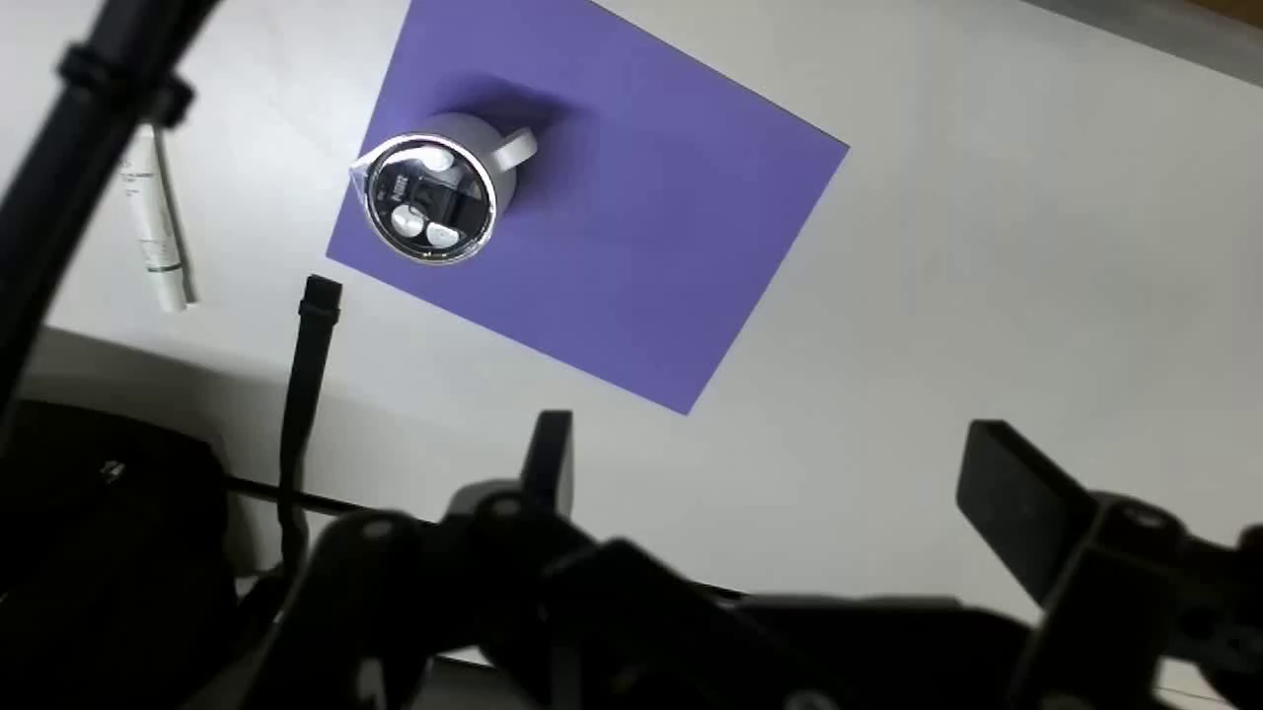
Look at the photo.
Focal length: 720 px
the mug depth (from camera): 46 cm.
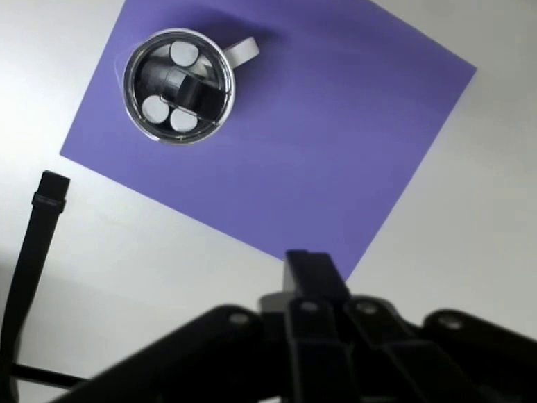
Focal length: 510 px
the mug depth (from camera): 39 cm.
